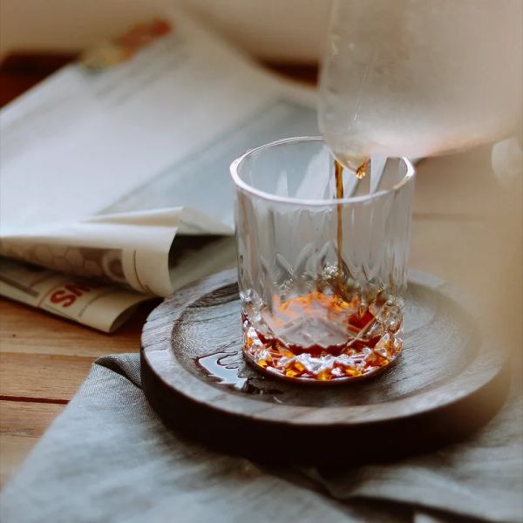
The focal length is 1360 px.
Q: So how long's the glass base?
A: 6.8 cm
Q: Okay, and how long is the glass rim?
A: 7.8 cm
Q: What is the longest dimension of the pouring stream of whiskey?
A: 6.0 cm
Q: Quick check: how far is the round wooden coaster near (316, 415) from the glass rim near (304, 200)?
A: 9.2 cm
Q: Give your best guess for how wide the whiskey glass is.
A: 7.6 cm
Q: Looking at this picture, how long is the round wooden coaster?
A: 15.8 cm
